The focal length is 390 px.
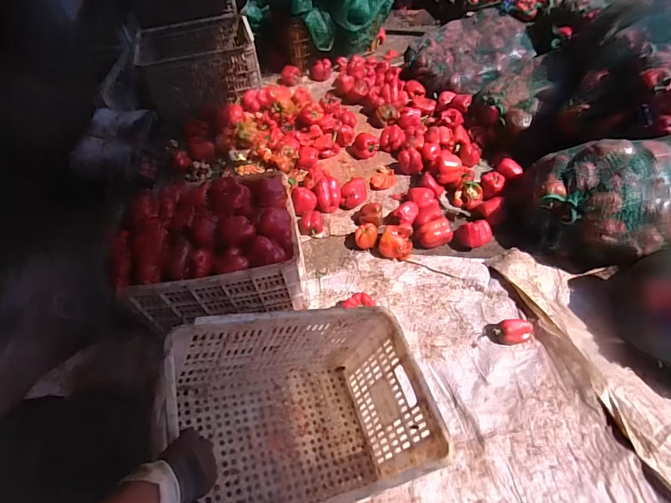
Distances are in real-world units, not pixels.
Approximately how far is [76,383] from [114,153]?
80.8 centimetres

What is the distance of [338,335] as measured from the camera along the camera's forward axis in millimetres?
954

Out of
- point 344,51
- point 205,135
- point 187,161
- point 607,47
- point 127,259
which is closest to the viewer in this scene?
point 127,259

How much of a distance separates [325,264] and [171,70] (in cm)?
124.9

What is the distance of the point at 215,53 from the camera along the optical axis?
6.080 ft

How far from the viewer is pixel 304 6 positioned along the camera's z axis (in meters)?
1.818

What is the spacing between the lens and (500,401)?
1.047 m

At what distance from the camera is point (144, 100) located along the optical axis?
180.1cm

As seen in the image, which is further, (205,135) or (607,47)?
(205,135)

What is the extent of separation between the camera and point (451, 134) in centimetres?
159.3

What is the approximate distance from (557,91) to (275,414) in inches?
57.69

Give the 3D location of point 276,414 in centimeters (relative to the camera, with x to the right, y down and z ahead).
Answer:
(-14.5, 40.3, 95.7)

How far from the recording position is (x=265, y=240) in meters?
1.007

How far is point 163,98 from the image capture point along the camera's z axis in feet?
6.016

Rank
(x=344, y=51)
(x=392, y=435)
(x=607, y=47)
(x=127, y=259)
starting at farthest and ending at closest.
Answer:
1. (x=344, y=51)
2. (x=607, y=47)
3. (x=127, y=259)
4. (x=392, y=435)

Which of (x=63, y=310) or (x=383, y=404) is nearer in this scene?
(x=383, y=404)

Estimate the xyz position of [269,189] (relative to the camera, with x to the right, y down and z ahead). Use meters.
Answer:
(-0.188, -0.175, 1.101)

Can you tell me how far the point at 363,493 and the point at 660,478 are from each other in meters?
0.762

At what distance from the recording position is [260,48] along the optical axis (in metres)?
2.252

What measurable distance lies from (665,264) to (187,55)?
6.665 feet

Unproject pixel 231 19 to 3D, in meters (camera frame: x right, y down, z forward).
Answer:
(-0.517, -1.151, 1.922)

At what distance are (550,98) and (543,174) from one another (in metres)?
0.402

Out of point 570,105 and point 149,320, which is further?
point 570,105
